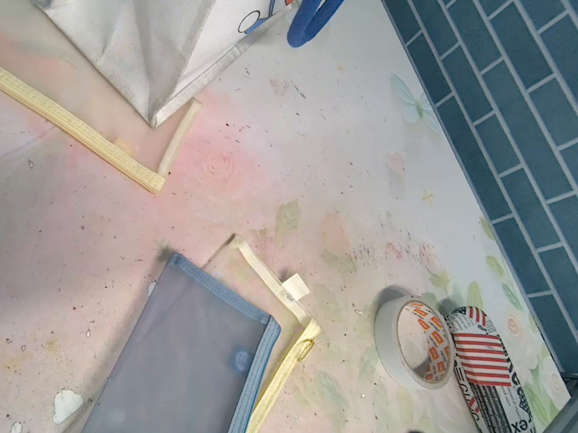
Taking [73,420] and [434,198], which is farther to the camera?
[434,198]

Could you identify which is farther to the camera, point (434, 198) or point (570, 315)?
point (570, 315)

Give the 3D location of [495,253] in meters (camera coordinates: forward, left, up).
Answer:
(0.638, -0.307, -0.056)

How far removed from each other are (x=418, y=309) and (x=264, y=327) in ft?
0.692

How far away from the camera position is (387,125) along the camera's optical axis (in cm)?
58.4

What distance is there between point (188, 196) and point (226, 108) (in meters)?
0.116

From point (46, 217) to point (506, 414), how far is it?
0.508 m

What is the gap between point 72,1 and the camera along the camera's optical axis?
0.975 ft

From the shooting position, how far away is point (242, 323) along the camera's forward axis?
1.066 ft

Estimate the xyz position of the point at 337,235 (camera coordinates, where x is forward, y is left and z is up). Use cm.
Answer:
(44.3, -5.1, -2.2)

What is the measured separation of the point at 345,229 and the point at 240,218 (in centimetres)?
14.1

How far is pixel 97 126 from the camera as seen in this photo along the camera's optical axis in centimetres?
30.9

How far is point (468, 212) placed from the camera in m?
0.635

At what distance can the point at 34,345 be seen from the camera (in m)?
0.228

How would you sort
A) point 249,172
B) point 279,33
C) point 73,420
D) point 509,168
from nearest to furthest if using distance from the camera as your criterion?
point 73,420 < point 249,172 < point 279,33 < point 509,168

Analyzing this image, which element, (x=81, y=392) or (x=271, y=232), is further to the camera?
(x=271, y=232)

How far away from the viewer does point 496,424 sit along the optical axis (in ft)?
1.469

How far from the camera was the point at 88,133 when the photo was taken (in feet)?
0.968

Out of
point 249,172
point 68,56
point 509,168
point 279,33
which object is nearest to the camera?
point 68,56

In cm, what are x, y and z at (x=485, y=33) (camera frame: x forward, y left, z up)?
(69.4, -31.2, 27.9)

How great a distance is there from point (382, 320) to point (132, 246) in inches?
10.86

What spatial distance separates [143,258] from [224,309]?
8.2 centimetres

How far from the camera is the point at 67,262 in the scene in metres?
0.259
